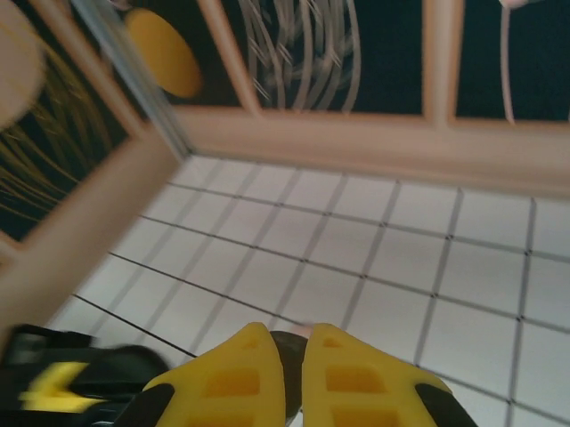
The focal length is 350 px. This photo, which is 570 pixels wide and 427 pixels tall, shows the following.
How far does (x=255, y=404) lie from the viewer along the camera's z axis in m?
0.058

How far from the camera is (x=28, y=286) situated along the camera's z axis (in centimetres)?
65.4

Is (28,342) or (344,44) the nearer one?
(28,342)

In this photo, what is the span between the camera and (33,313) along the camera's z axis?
666mm

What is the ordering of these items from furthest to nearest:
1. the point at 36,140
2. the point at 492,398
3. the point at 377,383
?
the point at 36,140
the point at 492,398
the point at 377,383

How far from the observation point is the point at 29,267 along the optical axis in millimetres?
651

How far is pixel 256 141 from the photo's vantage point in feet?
2.534

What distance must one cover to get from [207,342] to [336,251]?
0.242 metres

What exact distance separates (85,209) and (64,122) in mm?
176

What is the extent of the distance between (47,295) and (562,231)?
882 millimetres

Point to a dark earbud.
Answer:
(289, 365)

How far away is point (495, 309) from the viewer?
0.439 metres

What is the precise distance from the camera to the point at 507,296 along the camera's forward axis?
44.5cm

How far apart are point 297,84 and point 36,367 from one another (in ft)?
1.796

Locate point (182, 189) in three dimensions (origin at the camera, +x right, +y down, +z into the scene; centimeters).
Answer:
(-22.9, -6.3, 78.6)

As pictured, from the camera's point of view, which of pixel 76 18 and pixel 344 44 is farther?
pixel 76 18

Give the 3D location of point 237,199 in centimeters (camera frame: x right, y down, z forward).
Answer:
(-9.5, -3.5, 70.9)

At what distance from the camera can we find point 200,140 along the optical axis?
2.839 ft
